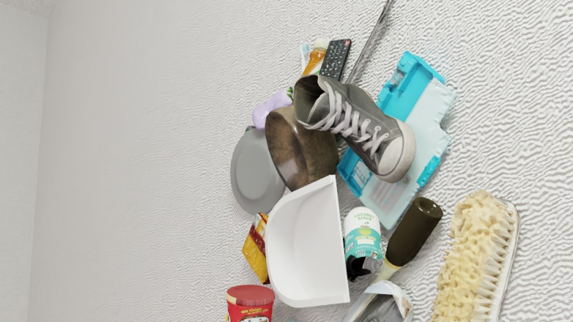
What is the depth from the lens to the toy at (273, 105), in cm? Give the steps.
Opposite edges: (252, 123), (293, 89)
True size across the view ≈ 10.6 cm
Size in the image = √((293 - 252)² + (123 - 89)²) = 53 px
Focal length ≈ 670 px
Distance = focal length · true size / size in the image = 670 · 10.6 / 53 = 134.0 cm
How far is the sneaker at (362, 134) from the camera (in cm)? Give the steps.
Opposite edges: (296, 83), (412, 162)
True size across the view ≈ 21.3 cm
Size in the image = √((412 - 296)² + (162 - 83)²) = 140 px
Distance = focal length · true size / size in the image = 670 · 21.3 / 140 = 101.9 cm
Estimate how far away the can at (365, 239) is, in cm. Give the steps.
Opposite edges: (357, 206), (366, 275)
True size across the view ≈ 10.4 cm
Size in the image = √((366 - 357)² + (275 - 206)²) = 70 px
Distance = focal length · true size / size in the image = 670 · 10.4 / 70 = 99.5 cm
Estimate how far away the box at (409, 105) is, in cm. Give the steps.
Opposite edges: (440, 75), (364, 205)
True size across the view ≈ 23.2 cm
Size in the image = √((440 - 364)² + (205 - 75)²) = 151 px
Distance = focal length · true size / size in the image = 670 · 23.2 / 151 = 102.9 cm
